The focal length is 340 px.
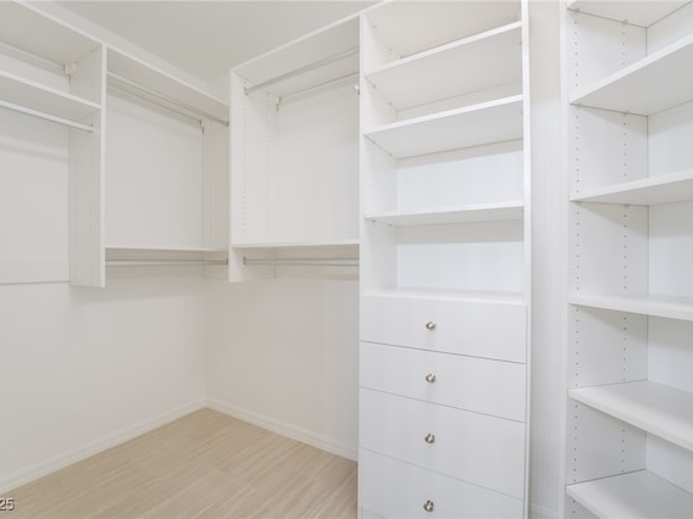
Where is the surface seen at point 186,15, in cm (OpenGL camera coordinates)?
(-93, 142, -195)

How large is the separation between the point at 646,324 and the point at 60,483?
2809 millimetres

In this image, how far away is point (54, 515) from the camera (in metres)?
1.52

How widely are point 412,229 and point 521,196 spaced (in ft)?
1.75

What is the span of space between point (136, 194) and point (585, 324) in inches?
101

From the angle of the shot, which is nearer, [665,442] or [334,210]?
[665,442]

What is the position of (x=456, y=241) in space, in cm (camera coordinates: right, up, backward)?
(56, 9, -175)

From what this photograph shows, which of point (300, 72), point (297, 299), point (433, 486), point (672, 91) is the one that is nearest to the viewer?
point (672, 91)

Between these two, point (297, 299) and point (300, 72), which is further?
point (297, 299)

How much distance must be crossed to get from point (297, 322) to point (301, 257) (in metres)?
0.44

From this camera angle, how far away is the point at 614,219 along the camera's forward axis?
126cm

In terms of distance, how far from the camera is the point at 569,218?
120cm

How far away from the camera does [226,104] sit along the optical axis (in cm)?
238

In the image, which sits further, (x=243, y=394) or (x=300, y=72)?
(x=243, y=394)

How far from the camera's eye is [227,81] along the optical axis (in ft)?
8.49

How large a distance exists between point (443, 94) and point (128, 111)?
76.9 inches

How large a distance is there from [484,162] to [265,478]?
2.02m

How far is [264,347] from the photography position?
2440mm

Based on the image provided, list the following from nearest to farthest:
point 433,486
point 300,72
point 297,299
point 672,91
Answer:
point 672,91, point 433,486, point 300,72, point 297,299

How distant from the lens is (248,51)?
7.59 ft

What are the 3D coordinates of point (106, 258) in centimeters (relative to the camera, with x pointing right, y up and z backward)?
(-147, 0, -204)

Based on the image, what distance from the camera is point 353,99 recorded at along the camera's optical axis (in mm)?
2094

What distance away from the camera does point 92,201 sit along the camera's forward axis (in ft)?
5.84
